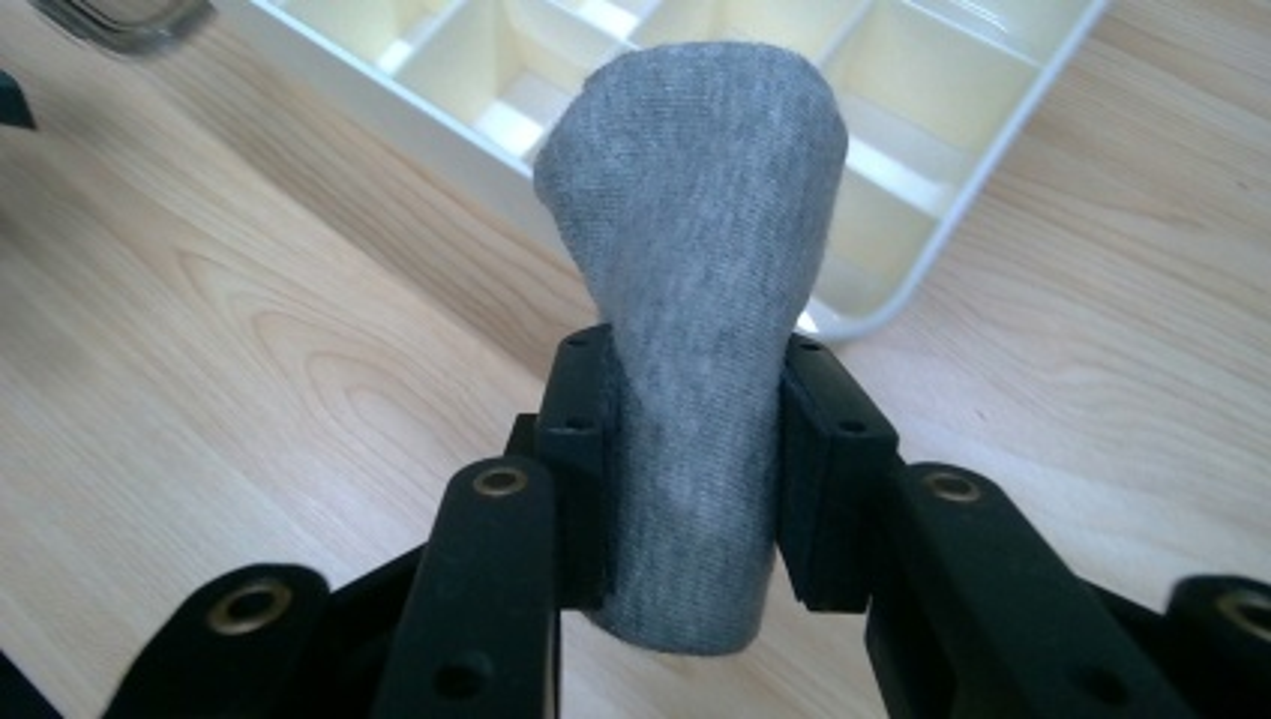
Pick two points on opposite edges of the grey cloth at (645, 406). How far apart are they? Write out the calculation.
Real size ≈ 7.6 cm
Endpoints: (606, 628), (710, 44)
Size in the image = √((710 - 606)² + (628 - 44)²) = 593 px
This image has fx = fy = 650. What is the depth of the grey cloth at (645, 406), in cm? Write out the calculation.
Distance = focal length × real size / size in the image = 650 × 7.6 / 593 = 8.3 cm
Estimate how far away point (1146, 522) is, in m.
0.205
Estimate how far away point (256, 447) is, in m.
0.234
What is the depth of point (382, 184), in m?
0.261
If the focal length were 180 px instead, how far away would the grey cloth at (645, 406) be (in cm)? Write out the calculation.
Distance = focal length × real size / size in the image = 180 × 7.6 / 593 = 2.3 cm
